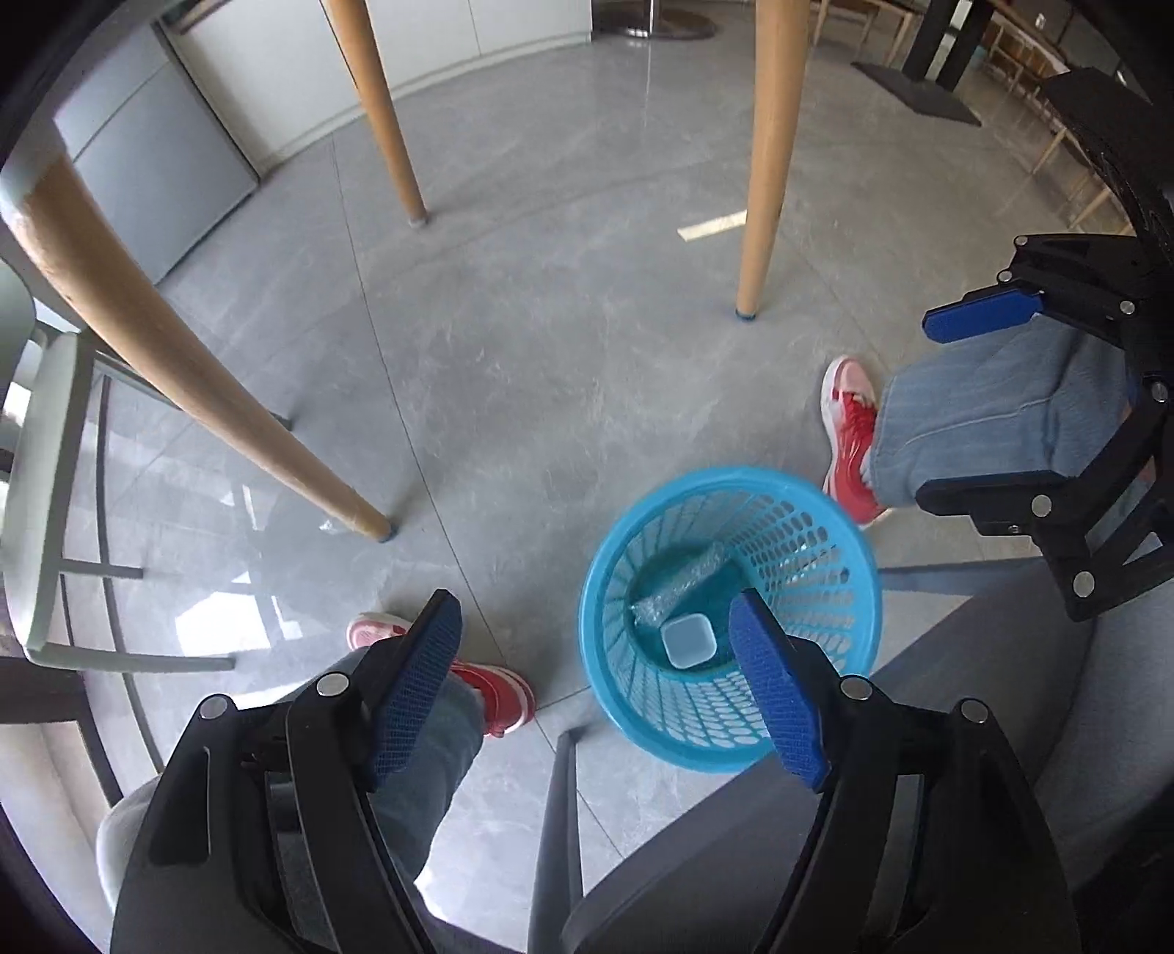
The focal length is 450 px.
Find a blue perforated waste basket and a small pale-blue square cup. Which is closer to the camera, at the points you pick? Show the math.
Blue perforated waste basket: pixel (697, 723), depth ≈ 39.2 cm
Small pale-blue square cup: pixel (688, 642), depth ≈ 51.9 cm
Compare the depths: 39.2 < 51.9
Answer: blue perforated waste basket
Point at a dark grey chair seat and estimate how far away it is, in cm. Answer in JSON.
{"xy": [770, 844], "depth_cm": 12.3}
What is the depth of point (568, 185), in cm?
76.7
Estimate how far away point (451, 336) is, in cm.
69.1
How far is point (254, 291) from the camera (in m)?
0.756
